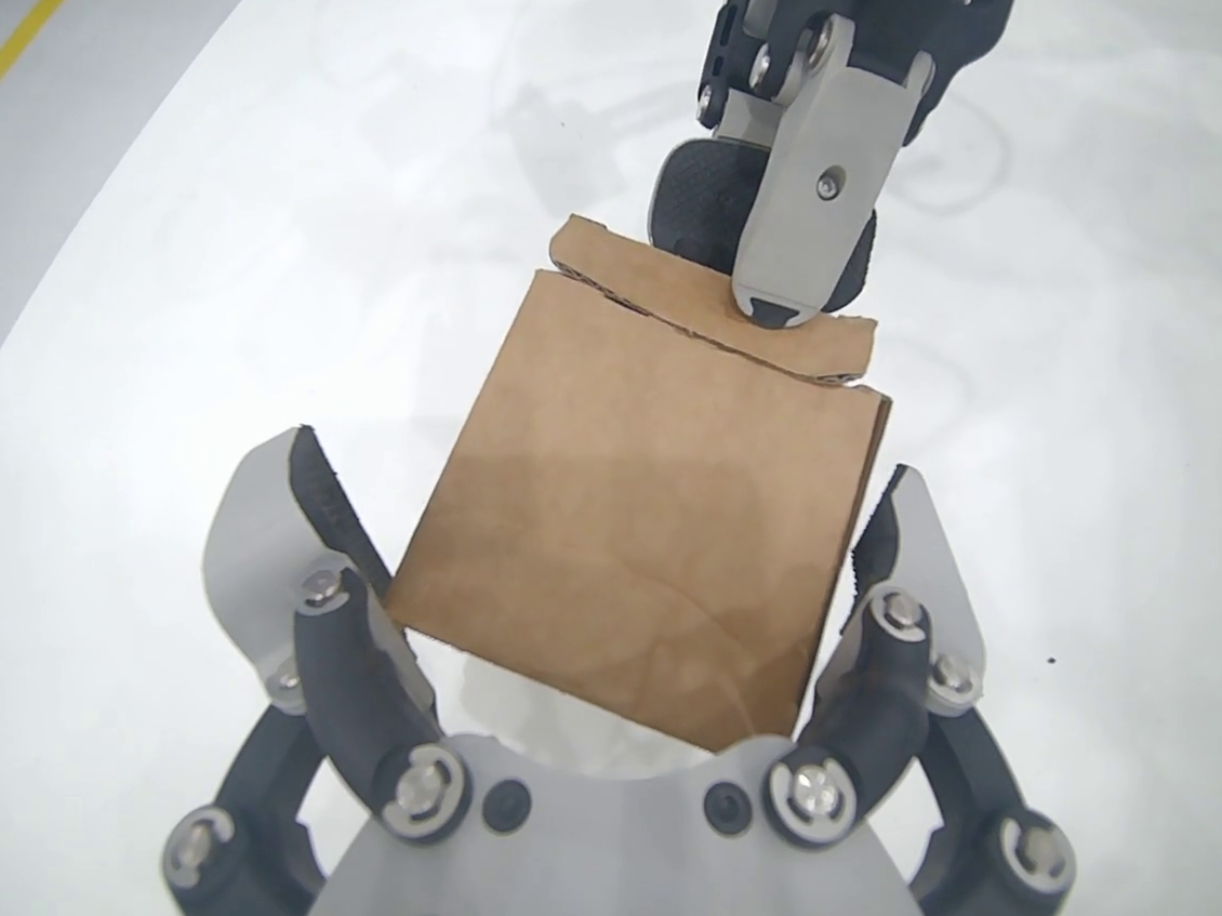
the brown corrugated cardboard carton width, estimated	79 mm
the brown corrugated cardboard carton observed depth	98 mm
